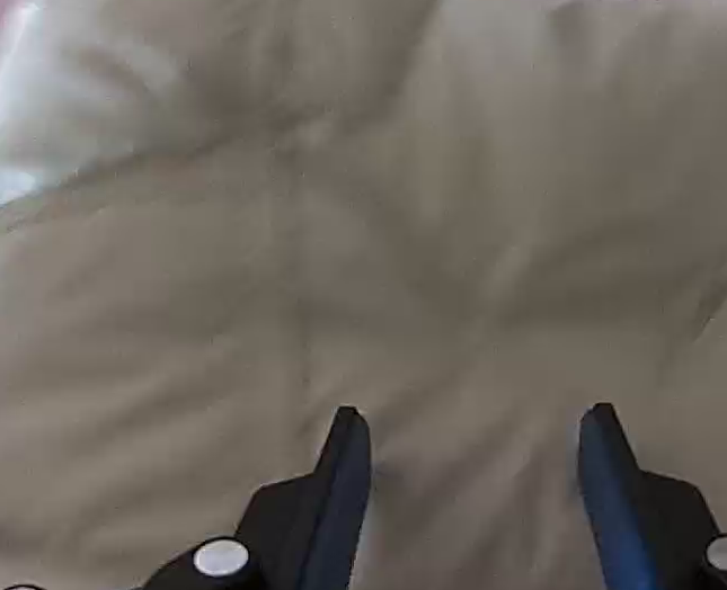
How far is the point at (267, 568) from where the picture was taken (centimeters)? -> 8.3 centimeters.
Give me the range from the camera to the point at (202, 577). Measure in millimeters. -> 78 millimeters.
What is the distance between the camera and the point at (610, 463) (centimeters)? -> 10.1 centimeters.
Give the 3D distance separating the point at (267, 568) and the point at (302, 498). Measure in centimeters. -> 1.5 centimeters.
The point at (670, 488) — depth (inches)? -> 3.6 inches.
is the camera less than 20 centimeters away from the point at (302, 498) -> Yes.
